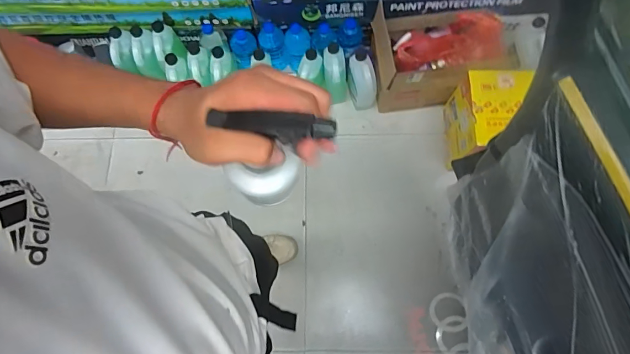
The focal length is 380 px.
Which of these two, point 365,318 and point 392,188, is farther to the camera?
point 392,188

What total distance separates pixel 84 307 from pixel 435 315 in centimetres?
129.3

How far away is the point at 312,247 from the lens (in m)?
1.515

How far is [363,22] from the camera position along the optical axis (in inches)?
56.99

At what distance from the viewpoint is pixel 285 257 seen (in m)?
1.370

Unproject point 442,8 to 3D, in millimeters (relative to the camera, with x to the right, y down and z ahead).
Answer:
(462, -609, 1360)

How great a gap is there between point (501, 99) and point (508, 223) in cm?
71.5

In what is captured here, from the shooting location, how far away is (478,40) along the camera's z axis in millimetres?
1253

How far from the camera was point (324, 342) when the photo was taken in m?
1.329

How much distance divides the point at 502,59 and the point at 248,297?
3.876 ft

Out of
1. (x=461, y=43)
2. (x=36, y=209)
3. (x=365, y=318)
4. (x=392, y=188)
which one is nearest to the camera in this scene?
(x=36, y=209)

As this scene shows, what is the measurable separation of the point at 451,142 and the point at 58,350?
4.276ft

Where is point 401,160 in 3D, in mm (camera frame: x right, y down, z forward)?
(341, -66, 1509)

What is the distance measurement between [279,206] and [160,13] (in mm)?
840

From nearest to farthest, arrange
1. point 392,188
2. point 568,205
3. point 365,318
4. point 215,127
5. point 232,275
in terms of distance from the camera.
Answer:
point 215,127 → point 232,275 → point 568,205 → point 365,318 → point 392,188

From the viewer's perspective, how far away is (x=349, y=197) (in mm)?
1545

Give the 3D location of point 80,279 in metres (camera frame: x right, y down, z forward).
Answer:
(-0.137, 0.060, 0.227)

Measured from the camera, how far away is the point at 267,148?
0.928 feet

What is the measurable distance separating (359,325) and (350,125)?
0.745 m

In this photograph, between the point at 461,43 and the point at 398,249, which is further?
the point at 398,249

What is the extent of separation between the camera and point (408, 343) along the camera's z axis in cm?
131.1

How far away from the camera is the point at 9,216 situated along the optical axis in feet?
0.660

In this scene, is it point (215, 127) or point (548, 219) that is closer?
point (215, 127)
